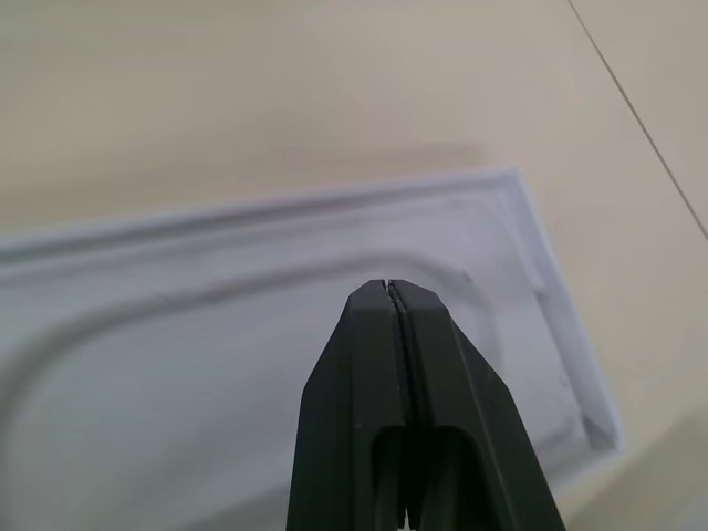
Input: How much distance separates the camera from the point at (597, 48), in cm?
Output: 23.0
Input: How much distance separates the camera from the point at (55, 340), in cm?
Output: 9.9
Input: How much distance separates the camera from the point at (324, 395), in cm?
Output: 6.5
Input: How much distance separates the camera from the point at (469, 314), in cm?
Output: 13.8
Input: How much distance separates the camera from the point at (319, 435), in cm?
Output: 6.0
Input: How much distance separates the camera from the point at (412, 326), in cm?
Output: 7.2
